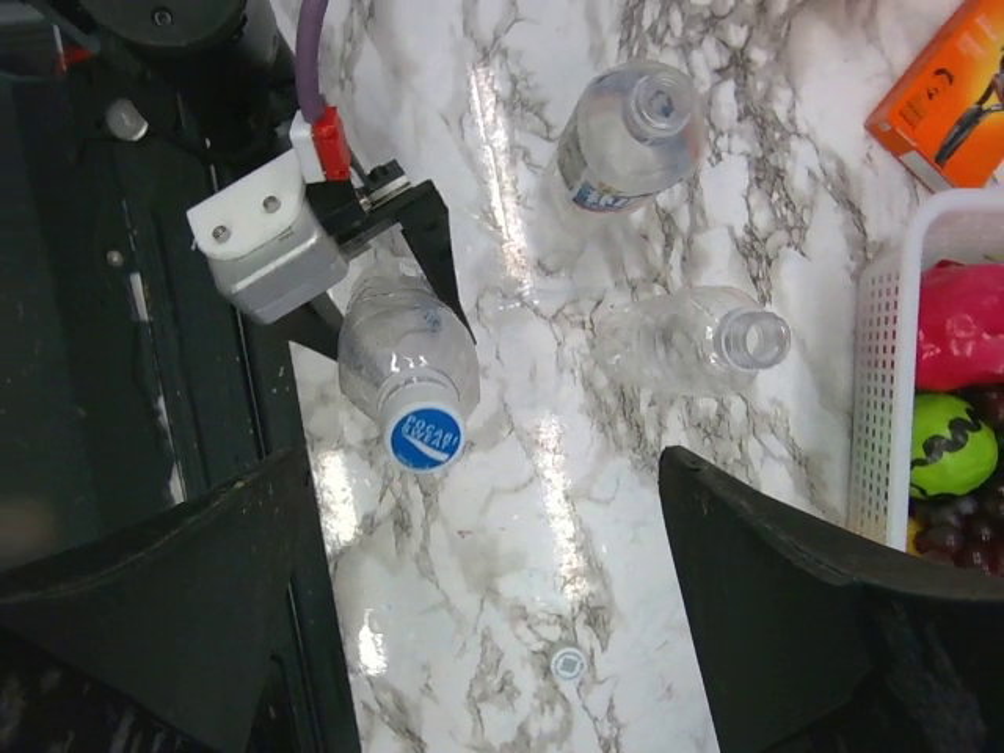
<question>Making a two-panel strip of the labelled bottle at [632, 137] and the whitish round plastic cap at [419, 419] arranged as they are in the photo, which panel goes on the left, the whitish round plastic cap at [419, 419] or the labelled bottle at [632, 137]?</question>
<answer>the whitish round plastic cap</answer>
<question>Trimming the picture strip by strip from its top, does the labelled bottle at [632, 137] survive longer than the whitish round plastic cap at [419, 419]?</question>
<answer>no</answer>
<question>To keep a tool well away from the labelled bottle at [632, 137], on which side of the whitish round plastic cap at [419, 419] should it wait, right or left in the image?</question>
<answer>left</answer>
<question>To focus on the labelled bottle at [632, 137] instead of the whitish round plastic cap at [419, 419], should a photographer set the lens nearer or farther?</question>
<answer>farther</answer>
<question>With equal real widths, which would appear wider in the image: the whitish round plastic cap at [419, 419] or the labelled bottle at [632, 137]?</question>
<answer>the whitish round plastic cap</answer>
